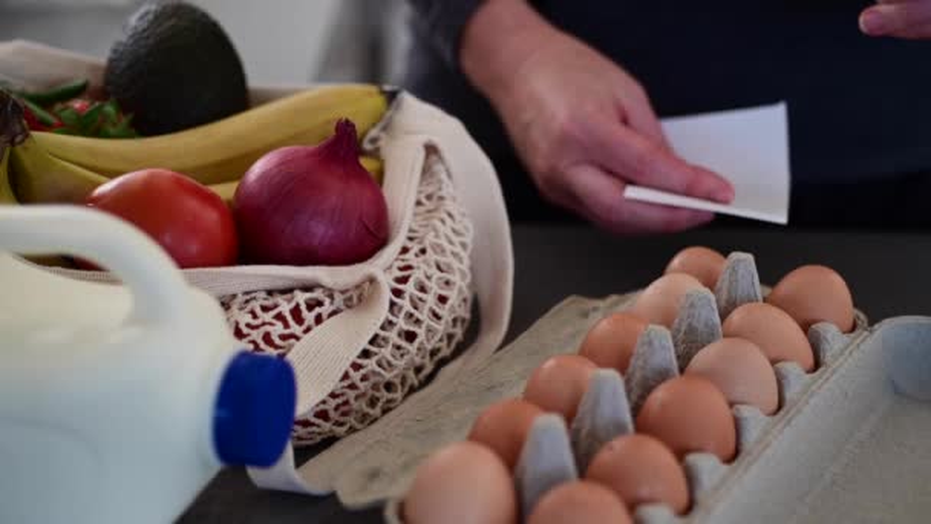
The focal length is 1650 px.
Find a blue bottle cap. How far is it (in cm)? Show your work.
Position in the image: (254, 411)
Edge pixels: (242, 465), (265, 356)
Apparent size = sqrt((265 - 242)^2 + (465 - 356)^2) = 111 px
True size ≈ 4.5 cm
Depth = focal length * true size / apparent size = 1650 * 4.5 / 111 = 66.9 cm
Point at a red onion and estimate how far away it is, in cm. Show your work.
Position in the image: (311, 206)
Edge pixels: (236, 221), (380, 190)
Apparent size = sqrt((380 - 236)^2 + (221 - 190)^2) = 147 px
True size ≈ 7.6 cm
Depth = focal length * true size / apparent size = 1650 * 7.6 / 147 = 85.3 cm
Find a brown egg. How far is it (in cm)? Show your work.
Position in the image: (640, 472)
Edge pixels: (594, 455), (688, 492)
Apparent size = sqrt((688 - 594)^2 + (492 - 455)^2) = 101 px
True size ≈ 4.1 cm
Depth = focal length * true size / apparent size = 1650 * 4.1 / 101 = 67.0 cm
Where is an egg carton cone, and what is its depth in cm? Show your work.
Position in the image: (601, 415)
Edge pixels: (579, 471), (616, 371)
Apparent size = sqrt((616 - 579)^2 + (471 - 371)^2) = 107 px
True size ≈ 4.5 cm
Depth = focal length * true size / apparent size = 1650 * 4.5 / 107 = 69.4 cm
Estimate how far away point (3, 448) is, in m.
0.666
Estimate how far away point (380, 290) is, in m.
0.829
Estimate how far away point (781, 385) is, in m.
0.773
